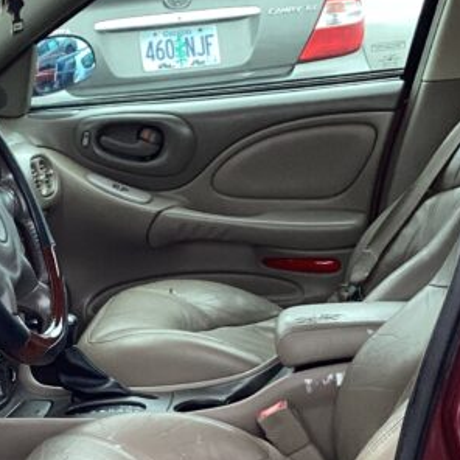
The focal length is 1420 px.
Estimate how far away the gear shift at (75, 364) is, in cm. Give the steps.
Edges: (69, 317), (135, 406)
Physical size ≈ 17.6 cm
Apparent size = sqrt((135 - 69)^2 + (406 - 317)^2) = 111 px
Depth = focal length * physical size / apparent size = 1420 * 17.6 / 111 = 225.2 cm
